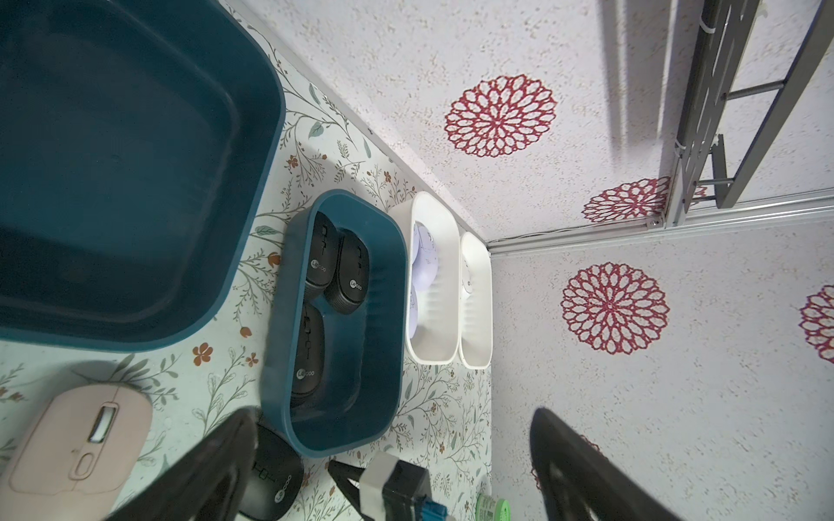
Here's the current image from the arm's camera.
From the fingertips, the distance to the small teal bin @ (x=345, y=415) comes to 29.3 cm.
From the fingertips, the distance to the black mouse @ (x=345, y=291) comes to 26.4 cm.
